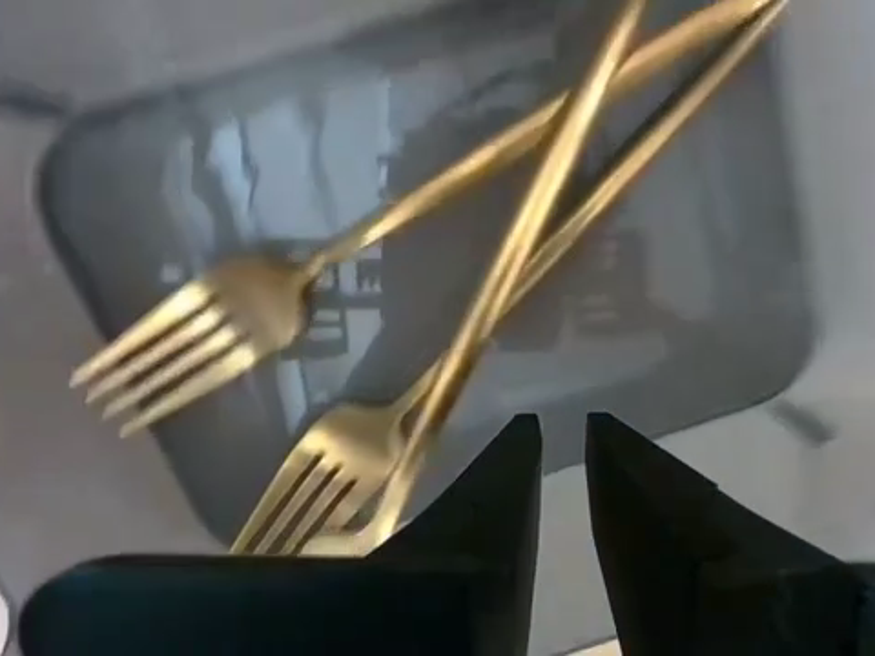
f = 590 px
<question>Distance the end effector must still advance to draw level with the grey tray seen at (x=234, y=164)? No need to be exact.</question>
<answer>5 centimeters</answer>
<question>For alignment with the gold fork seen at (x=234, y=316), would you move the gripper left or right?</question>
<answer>left</answer>
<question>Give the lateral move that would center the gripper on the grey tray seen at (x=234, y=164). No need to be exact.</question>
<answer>left: 8 centimeters</answer>
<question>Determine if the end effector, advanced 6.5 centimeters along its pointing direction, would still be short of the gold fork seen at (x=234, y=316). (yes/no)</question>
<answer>no</answer>
